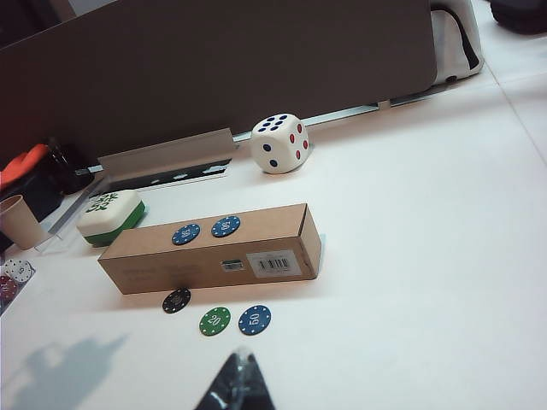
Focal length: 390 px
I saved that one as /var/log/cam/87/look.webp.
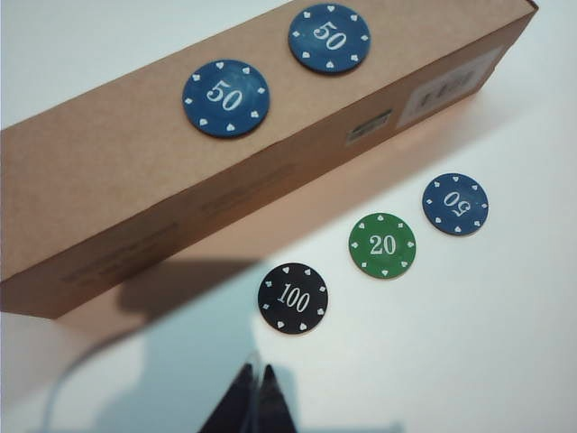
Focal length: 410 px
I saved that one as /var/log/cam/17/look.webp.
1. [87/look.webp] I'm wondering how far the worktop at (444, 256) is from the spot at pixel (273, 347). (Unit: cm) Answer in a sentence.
The straight-line distance between the spot at pixel (273, 347) and the worktop at (444, 256) is 20.9 cm.
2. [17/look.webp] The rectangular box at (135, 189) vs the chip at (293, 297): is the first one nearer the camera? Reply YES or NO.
YES
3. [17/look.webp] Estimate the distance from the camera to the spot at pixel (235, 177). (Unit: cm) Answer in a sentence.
From where the picture was taken, the spot at pixel (235, 177) is about 18.9 cm away.
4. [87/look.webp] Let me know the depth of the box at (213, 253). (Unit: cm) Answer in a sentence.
The camera sees the box at (213, 253) at a depth of 47.5 cm.
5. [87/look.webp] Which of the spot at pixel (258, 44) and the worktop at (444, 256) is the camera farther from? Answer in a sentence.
Checking the spot at pixel (258, 44) against the worktop at (444, 256), the farther from the camera turns out to be the spot at pixel (258, 44).
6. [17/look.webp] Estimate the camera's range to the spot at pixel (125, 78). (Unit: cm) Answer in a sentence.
Relative to the camera, the spot at pixel (125, 78) sits at a depth of 18.7 cm.
